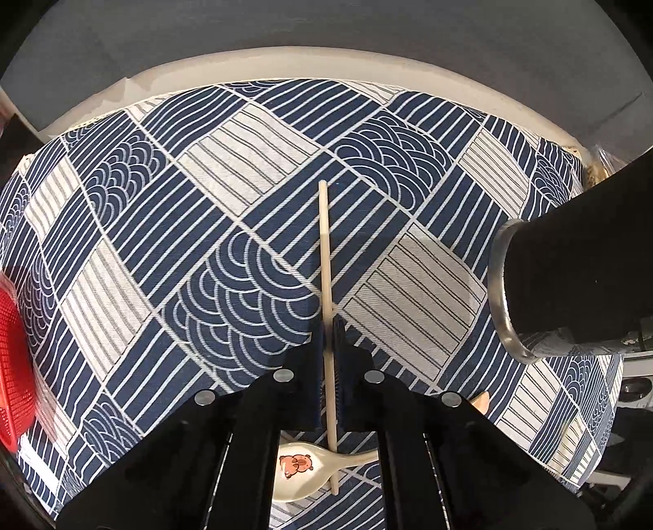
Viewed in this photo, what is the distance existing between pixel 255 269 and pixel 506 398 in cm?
21.1

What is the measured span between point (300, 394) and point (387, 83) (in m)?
0.282

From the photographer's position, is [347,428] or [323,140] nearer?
[347,428]

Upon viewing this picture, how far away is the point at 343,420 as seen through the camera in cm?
6.7

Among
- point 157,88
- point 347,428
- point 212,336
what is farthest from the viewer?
point 157,88

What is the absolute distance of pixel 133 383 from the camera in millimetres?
113

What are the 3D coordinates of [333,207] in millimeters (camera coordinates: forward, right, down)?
(156, 5, -36)

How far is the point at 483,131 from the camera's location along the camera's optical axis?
199mm

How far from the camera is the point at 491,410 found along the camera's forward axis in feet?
0.450

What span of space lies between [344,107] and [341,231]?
0.369 feet

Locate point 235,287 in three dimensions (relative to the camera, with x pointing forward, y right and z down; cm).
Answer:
(13.7, -5.2, 1.3)

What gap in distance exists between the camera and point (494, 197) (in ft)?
0.585

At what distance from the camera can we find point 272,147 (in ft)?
0.528

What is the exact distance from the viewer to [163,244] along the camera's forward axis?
0.137 metres

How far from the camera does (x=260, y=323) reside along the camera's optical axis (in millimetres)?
135

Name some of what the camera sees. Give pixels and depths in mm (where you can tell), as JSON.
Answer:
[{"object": "tall dark utensil holder", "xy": [571, 277]}, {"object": "patterned tablecloth", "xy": [245, 196], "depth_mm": 150}, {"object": "wooden chopstick", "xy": [325, 253], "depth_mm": 147}, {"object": "white ceramic spoon", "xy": [302, 469], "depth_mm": 105}, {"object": "red plastic basket", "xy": [14, 359]}]

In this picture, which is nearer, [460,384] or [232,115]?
[460,384]
